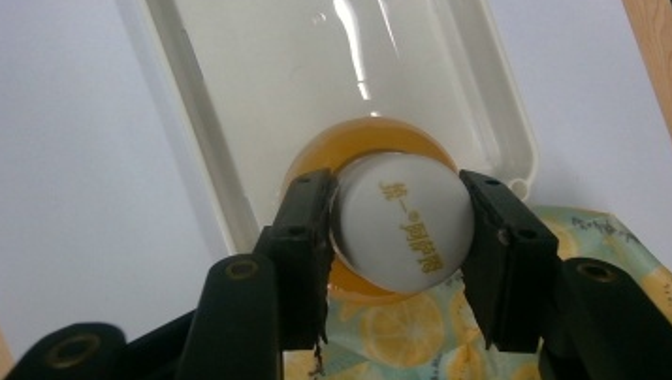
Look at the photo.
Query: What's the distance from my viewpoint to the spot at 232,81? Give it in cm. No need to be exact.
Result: It's 27 cm away.
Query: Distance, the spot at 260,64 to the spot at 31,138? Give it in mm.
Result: Roughly 145 mm.
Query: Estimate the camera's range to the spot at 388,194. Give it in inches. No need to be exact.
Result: 4 in or so.
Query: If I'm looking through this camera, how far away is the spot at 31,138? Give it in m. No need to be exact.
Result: 0.25 m.
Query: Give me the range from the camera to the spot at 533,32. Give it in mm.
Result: Its depth is about 309 mm.
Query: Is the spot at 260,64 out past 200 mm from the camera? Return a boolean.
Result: True
